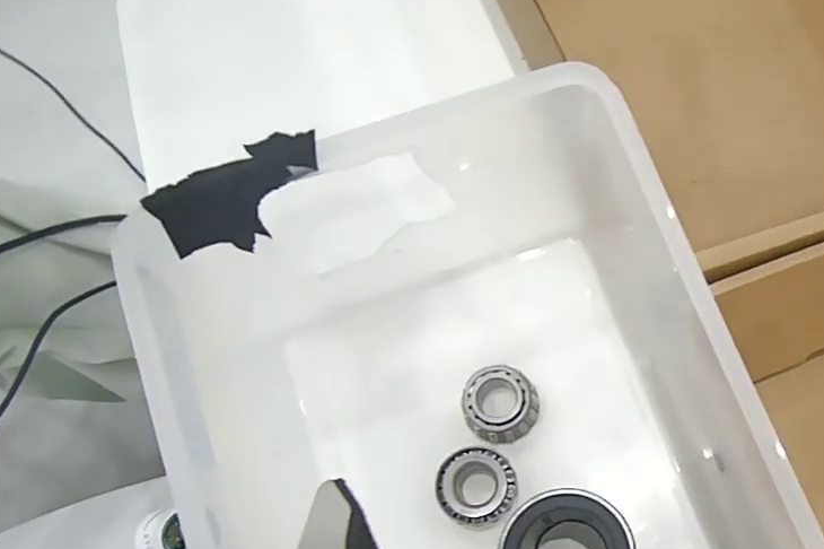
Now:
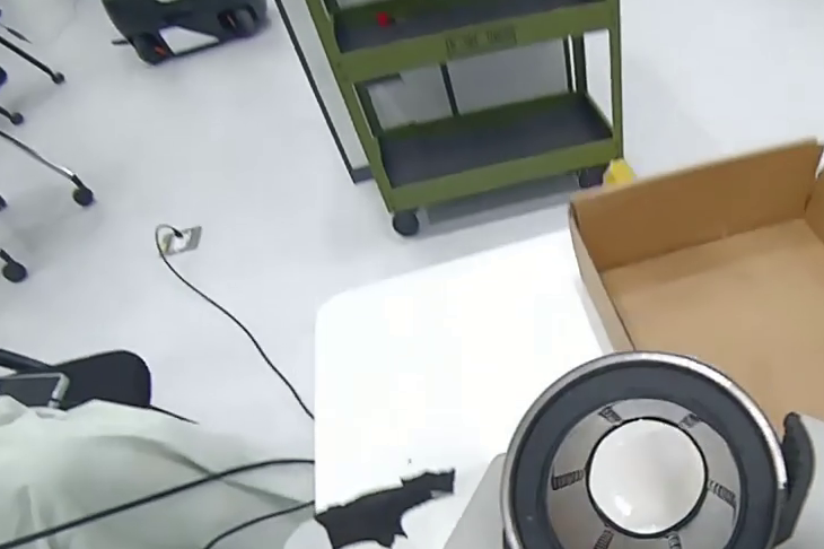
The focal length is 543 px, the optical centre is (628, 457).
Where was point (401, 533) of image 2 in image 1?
[262, 231]
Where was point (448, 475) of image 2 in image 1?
[307, 137]
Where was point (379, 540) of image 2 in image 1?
[237, 242]
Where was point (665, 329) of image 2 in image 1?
out of view
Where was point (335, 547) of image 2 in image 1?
[183, 253]
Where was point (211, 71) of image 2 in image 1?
out of view
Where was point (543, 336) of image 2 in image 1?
[414, 12]
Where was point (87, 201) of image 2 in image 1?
out of view
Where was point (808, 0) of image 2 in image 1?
out of view
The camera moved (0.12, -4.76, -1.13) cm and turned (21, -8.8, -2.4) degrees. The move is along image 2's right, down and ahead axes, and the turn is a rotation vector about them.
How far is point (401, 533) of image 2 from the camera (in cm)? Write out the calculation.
Match in image 1: (262, 231)
Lens distortion: too large to triangulate
Depth by eye: about 25.9 cm
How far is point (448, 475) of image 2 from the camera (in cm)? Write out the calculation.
Match in image 1: (307, 137)
Lens distortion: too large to triangulate
Depth by eye: about 24.2 cm
